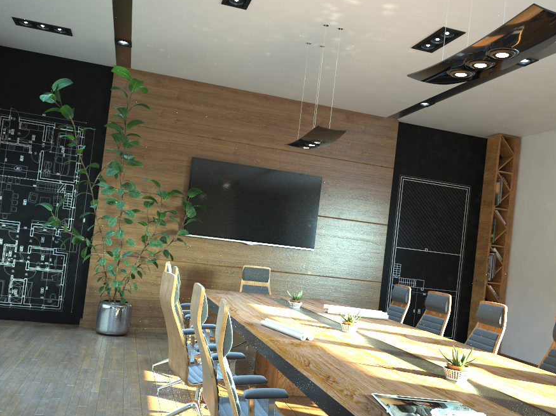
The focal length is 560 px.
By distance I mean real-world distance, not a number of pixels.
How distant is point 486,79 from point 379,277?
11.8 ft

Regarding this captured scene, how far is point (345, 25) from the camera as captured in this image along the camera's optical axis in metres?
5.79

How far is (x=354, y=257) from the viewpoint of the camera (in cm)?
895

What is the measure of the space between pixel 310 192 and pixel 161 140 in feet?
7.71

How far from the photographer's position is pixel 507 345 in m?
9.01

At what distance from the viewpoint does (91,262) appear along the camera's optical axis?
7930 mm

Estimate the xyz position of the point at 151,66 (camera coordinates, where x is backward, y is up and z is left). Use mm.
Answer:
(-7971, 1971, 1764)

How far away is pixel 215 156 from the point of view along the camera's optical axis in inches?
333

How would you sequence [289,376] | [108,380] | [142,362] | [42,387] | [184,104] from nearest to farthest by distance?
[289,376] → [42,387] → [108,380] → [142,362] → [184,104]

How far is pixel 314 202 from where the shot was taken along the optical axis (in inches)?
344

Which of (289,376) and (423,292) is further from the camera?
(423,292)

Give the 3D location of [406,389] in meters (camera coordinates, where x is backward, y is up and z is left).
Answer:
(-2.57, -0.84, -0.60)

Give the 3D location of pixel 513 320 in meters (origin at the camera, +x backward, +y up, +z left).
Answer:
(-8.95, -1.82, -3.80)

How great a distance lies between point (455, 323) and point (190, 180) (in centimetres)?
506

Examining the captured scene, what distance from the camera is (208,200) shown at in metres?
8.32

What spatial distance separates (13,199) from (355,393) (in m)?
6.77

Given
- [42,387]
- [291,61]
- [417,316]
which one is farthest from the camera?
[417,316]

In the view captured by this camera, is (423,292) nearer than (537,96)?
No

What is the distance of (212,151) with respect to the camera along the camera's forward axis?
8.44 m

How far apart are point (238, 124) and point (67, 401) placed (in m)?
5.09

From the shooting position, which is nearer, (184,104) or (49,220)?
(49,220)

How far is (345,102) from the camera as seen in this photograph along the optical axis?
8.60m

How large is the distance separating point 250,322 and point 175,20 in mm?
3607
